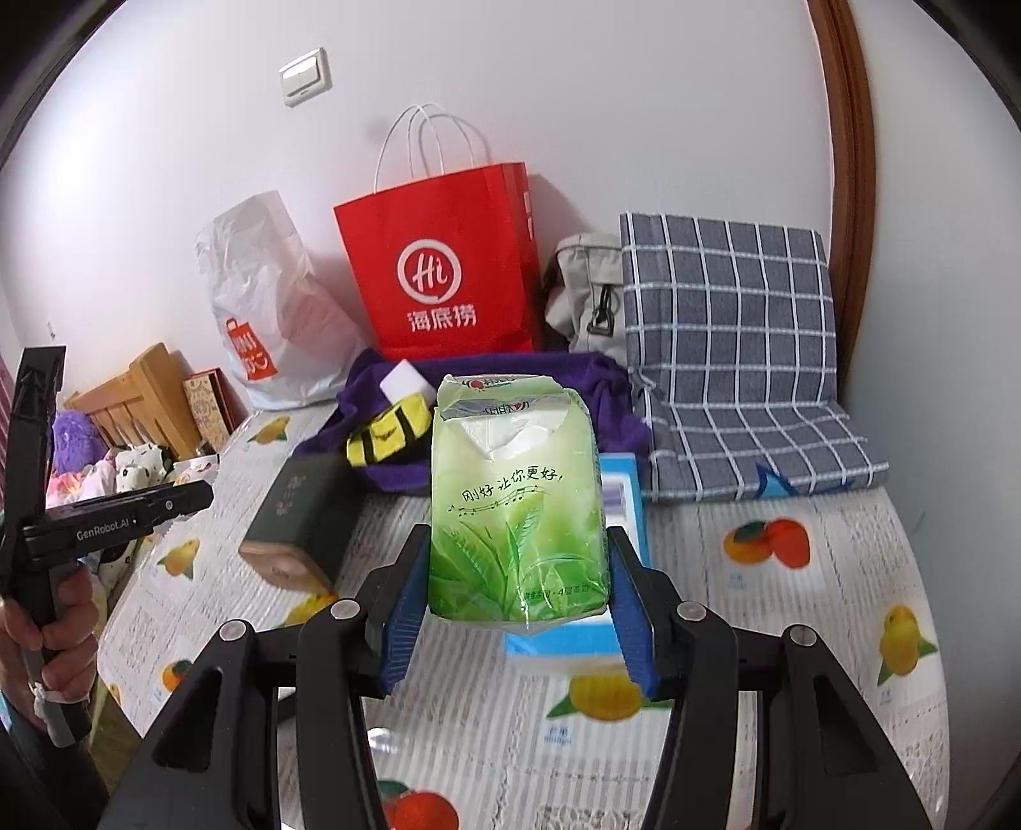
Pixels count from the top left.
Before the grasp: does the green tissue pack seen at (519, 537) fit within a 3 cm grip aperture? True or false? false
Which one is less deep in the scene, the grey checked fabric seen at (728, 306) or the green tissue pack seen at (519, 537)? green tissue pack
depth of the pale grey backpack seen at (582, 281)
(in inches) 17.6
